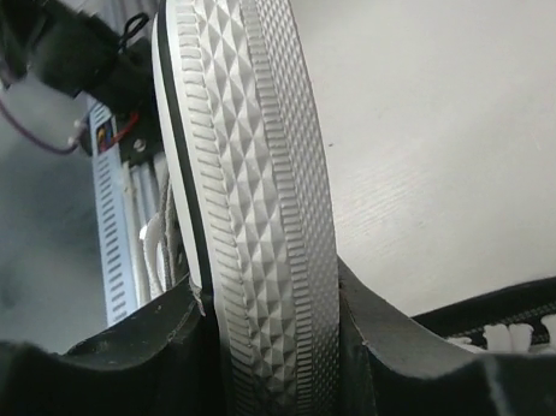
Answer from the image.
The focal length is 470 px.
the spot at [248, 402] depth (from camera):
0.087 m
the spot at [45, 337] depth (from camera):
0.509 m
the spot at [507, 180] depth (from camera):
0.328 m
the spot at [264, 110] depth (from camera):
0.077 m
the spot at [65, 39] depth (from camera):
0.458 m
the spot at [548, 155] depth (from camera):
0.320 m
